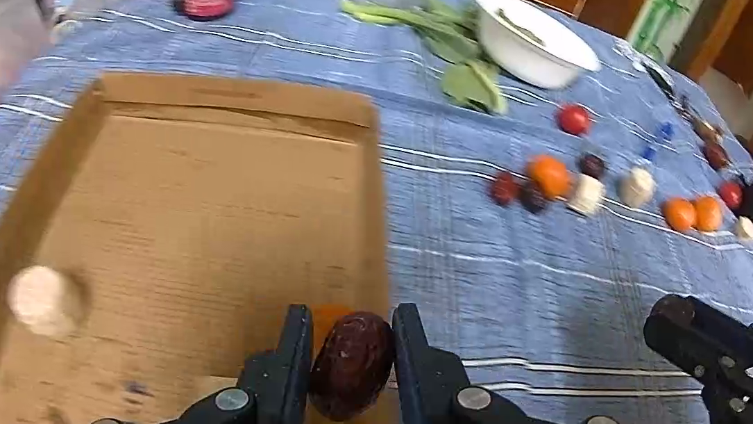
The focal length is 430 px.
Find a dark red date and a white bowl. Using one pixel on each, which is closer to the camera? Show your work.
Dark red date: pixel (352, 365), depth ≈ 10.6 cm
White bowl: pixel (522, 39), depth ≈ 35.6 cm
Depths: 10.6 < 35.6
Closer: dark red date
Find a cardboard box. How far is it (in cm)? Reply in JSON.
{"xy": [198, 208], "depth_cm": 24.4}
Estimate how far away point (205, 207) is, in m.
0.25
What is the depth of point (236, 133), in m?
0.29
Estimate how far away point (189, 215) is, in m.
0.24
